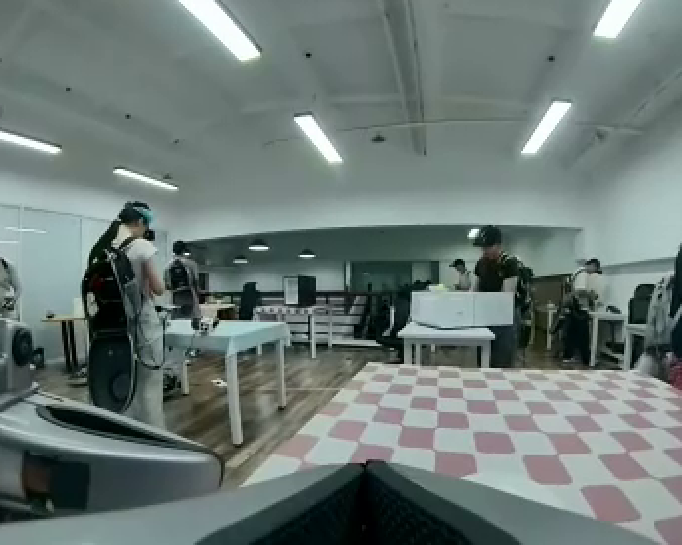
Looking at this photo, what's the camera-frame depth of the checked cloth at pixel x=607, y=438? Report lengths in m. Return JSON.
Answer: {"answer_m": 0.372}
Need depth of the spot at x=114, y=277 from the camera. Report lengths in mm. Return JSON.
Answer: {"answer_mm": 1433}
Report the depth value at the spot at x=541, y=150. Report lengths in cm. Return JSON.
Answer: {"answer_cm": 401.0}
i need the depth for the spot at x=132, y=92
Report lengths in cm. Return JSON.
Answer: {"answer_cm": 349.8}
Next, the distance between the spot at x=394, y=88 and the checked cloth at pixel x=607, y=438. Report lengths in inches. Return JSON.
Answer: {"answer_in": 161.0}
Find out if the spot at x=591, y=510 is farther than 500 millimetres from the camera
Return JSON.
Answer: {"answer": false}
